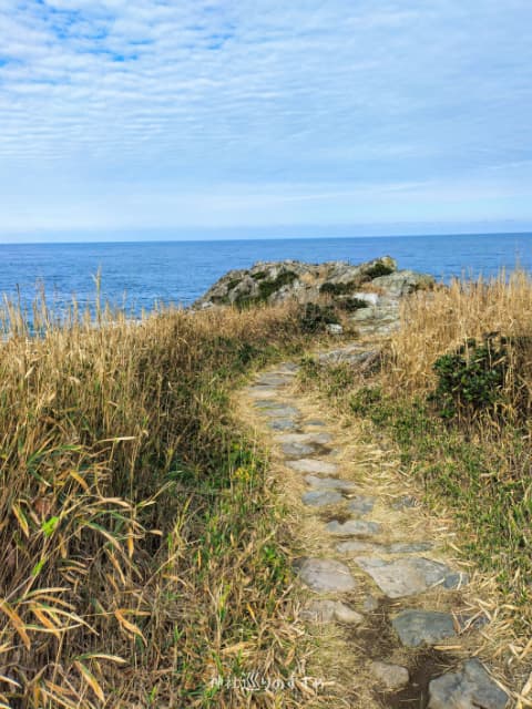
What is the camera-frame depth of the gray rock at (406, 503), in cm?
430.1
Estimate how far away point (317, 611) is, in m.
3.029
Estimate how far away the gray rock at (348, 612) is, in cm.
303.1
